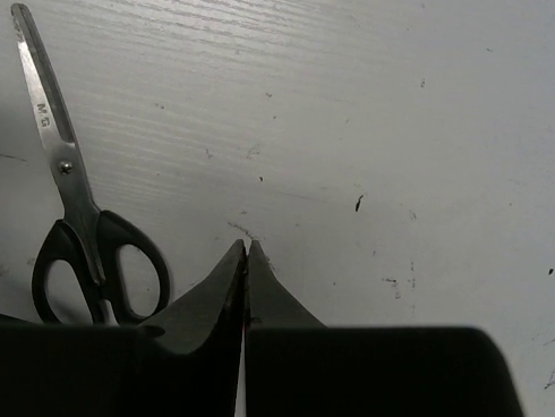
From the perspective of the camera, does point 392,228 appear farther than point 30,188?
Yes

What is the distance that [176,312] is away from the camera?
8.7cm

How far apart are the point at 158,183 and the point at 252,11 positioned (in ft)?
0.293

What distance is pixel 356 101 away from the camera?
0.695 feet

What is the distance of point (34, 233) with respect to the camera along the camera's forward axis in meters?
0.207

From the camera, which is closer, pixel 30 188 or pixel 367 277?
pixel 30 188

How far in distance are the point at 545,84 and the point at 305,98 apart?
12.2cm

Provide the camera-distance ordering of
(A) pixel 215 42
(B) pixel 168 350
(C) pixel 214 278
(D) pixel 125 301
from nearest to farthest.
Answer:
(B) pixel 168 350, (C) pixel 214 278, (A) pixel 215 42, (D) pixel 125 301

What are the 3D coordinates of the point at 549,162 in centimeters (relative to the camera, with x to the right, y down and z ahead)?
(14.2, -2.4, 23.3)

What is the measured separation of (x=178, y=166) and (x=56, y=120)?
0.058m

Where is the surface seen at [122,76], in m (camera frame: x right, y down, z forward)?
(-0.069, -0.059, 0.195)

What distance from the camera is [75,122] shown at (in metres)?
0.197

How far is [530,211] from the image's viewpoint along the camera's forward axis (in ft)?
0.782

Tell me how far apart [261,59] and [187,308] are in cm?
14.4

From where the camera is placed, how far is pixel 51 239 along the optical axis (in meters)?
0.205

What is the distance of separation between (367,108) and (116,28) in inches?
4.73

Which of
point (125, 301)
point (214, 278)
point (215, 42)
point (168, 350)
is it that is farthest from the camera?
point (125, 301)

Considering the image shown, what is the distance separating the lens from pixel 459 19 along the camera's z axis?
0.685 feet

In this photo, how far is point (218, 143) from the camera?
0.682ft

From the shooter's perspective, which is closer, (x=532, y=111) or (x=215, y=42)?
(x=215, y=42)

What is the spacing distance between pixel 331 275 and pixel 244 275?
0.416ft

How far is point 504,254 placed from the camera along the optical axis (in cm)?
24.3

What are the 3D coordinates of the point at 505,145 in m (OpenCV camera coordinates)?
(0.116, -0.032, 0.227)
